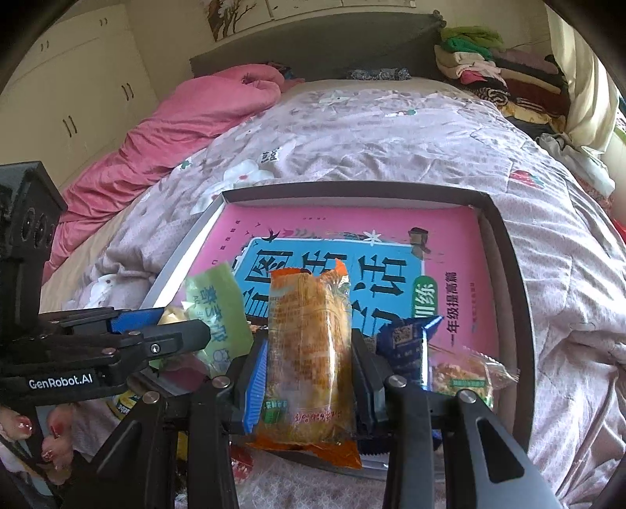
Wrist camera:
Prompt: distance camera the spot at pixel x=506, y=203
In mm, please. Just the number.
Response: 192

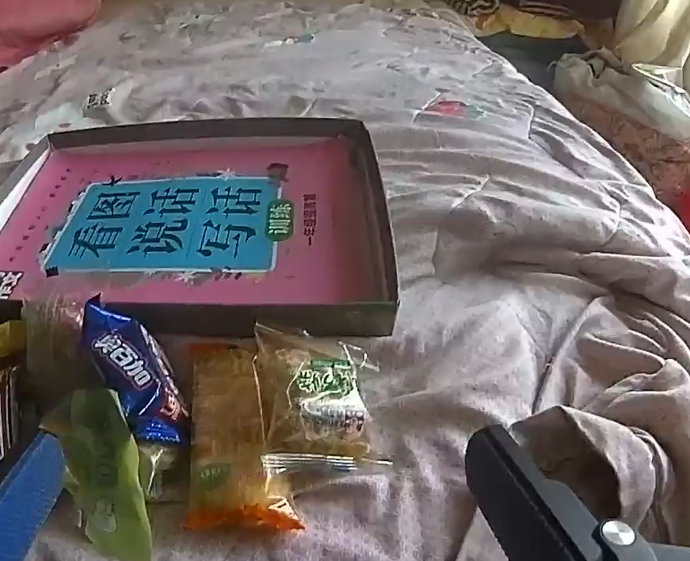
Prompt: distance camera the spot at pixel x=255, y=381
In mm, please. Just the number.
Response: 225

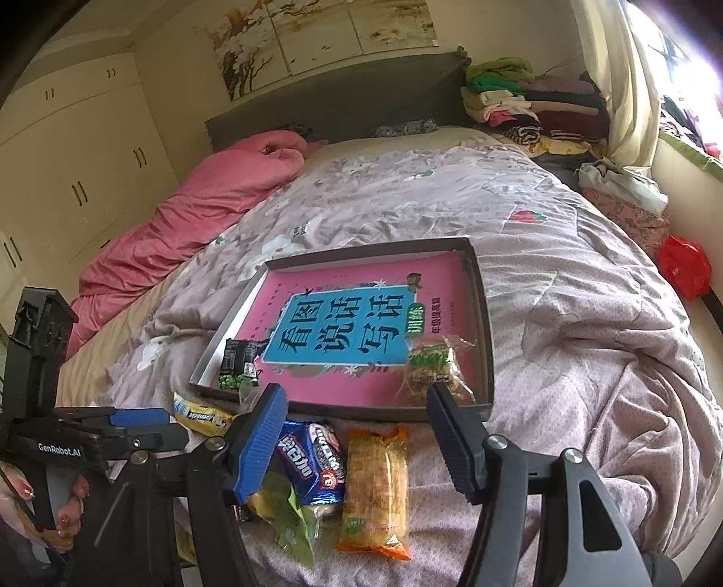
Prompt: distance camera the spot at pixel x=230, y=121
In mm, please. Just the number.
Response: 1741

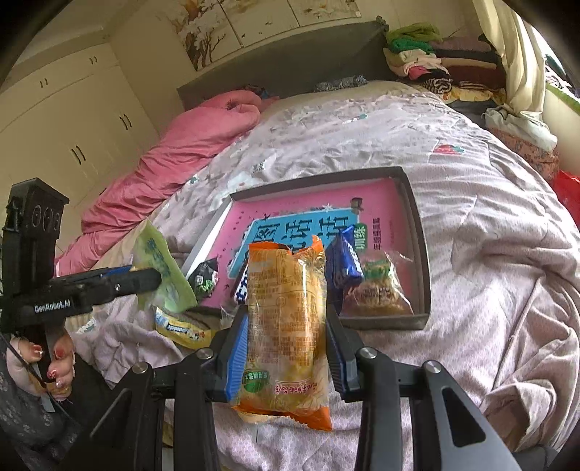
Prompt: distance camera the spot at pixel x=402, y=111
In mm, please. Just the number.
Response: 559

